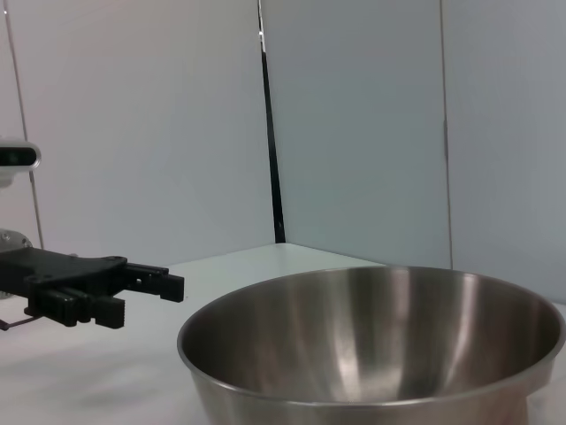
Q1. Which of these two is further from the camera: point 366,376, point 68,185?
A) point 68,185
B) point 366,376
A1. A)

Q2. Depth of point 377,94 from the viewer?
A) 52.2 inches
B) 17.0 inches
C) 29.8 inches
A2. C)

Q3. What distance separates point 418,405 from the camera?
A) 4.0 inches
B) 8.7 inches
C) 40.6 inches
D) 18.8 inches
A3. B)

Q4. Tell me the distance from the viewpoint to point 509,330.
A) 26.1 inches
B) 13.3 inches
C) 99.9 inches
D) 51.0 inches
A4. B)

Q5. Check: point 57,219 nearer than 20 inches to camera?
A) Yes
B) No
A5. B)

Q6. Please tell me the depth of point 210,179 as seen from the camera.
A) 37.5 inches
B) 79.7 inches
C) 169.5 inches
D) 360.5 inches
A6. A)

